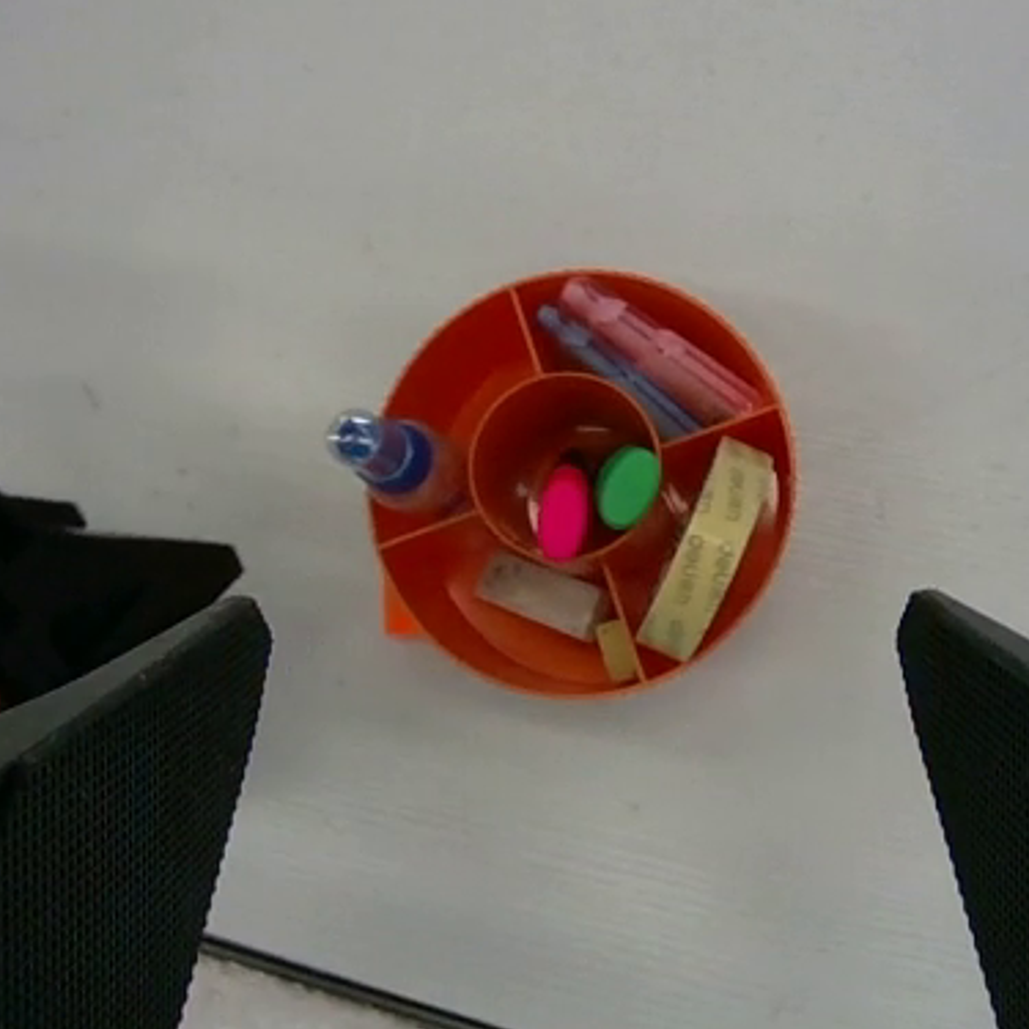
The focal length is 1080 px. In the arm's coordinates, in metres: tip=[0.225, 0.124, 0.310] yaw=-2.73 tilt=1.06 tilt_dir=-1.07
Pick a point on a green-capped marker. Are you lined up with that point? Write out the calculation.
Green-capped marker: at (629, 481)
Where the gripper would land if it went straight down: (683, 628)
Offset right in the image ~ -0.016 m
Offset up in the image ~ 0.044 m
Image right, in the arm's axes = (cos(yaw), sin(yaw)) = (cos(-2.73), sin(-2.73)) = (-0.916, -0.400)
Image up, in the arm's axes = (-sin(yaw), cos(yaw)) = (0.400, -0.916)
Move = offset right * image right + offset up * image up = -0.016 * (-0.916, -0.400) + 0.044 * (0.400, -0.916) = (0.032, -0.034) m
Target = tip + move = (0.225, 0.124) + (0.032, -0.034) = (0.257, 0.090) m
Length of the move = sqrt(0.032**2 + (-0.034)**2) = 0.047 m
Lined up (within 0.02 m)? 0.047 >= 0.02, so no
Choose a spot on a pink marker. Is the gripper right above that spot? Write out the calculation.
Pink marker: at (665, 358)
Where the gripper would land if it went straight down: (683, 628)
Offset right in the image ~ -0.008 m
Offset up in the image ~ 0.094 m
Image right, in the arm's axes = (cos(yaw), sin(yaw)) = (cos(-2.73), sin(-2.73)) = (-0.916, -0.400)
Image up, in the arm's axes = (-sin(yaw), cos(yaw)) = (0.400, -0.916)
Move = offset right * image right + offset up * image up = -0.008 * (-0.916, -0.400) + 0.094 * (0.400, -0.916) = (0.045, -0.083) m
Target = tip + move = (0.225, 0.124) + (0.045, -0.083) = (0.270, 0.041) m
Length of the move = sqrt(0.045**2 + (-0.083)**2) = 0.094 m
Lined up (within 0.02 m)? 0.094 >= 0.02, so no
